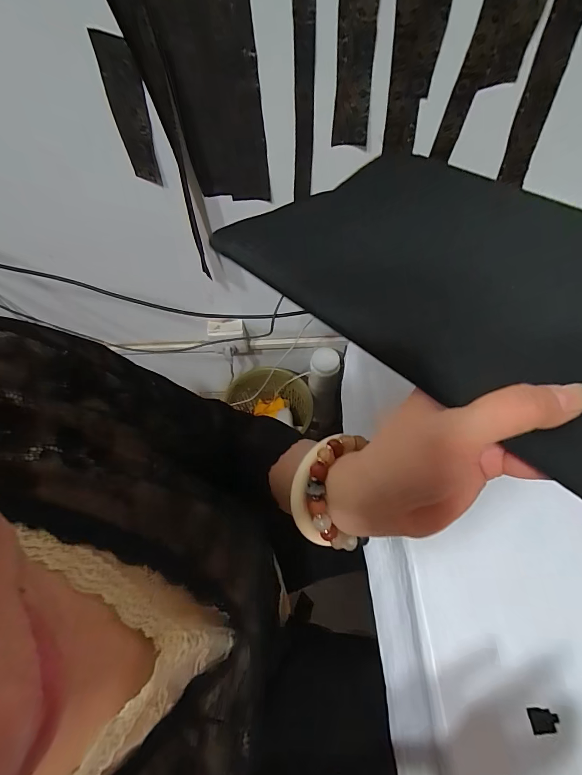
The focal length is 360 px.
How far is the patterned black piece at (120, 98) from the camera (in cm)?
48.6
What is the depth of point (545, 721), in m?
0.351
